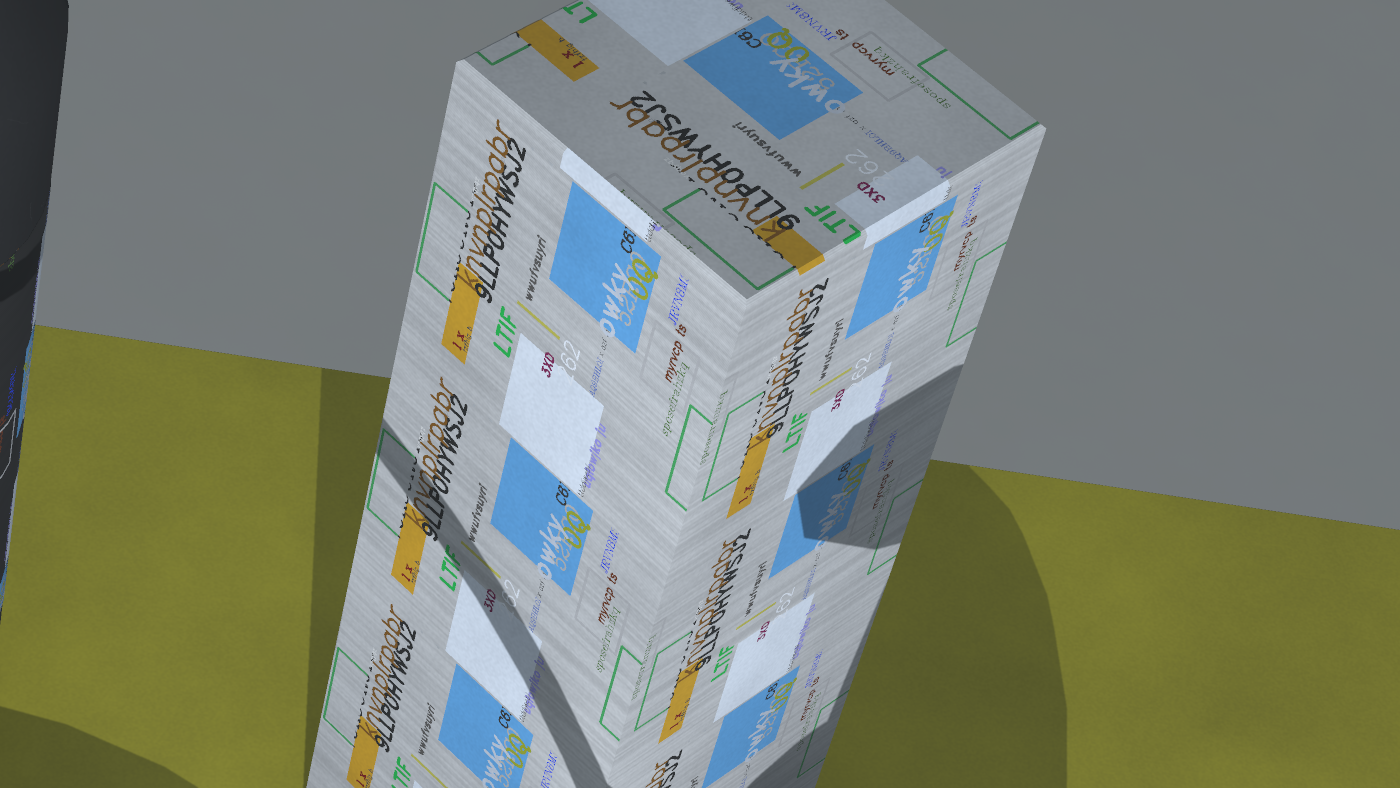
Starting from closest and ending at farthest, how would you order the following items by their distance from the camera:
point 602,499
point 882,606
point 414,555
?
point 602,499 → point 414,555 → point 882,606

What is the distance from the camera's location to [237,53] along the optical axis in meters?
1.969

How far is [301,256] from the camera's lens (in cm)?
188.4

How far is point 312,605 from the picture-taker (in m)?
0.847

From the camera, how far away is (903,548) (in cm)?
89.0

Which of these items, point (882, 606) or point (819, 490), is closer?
point (819, 490)

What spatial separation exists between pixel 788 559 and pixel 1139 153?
1.347m

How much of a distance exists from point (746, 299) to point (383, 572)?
13.6 cm

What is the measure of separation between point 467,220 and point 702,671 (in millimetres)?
98

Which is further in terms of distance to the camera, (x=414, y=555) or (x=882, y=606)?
(x=882, y=606)

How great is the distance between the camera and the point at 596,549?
70.0 cm

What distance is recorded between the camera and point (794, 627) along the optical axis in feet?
2.455

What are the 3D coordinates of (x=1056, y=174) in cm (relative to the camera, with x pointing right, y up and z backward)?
(17.6, 10.8, -202.5)

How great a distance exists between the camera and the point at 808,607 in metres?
0.747

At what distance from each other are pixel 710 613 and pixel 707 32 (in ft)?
0.337

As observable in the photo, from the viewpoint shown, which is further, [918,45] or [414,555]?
[414,555]

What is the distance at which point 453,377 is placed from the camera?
0.708 m

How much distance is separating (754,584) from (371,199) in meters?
1.216

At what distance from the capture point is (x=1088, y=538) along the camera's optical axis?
0.903 metres

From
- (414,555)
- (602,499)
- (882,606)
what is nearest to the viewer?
(602,499)

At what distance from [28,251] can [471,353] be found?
0.253ft

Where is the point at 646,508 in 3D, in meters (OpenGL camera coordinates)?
(-0.009, -0.019, -0.684)

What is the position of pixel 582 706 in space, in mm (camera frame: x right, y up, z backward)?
(-21, -55, -724)
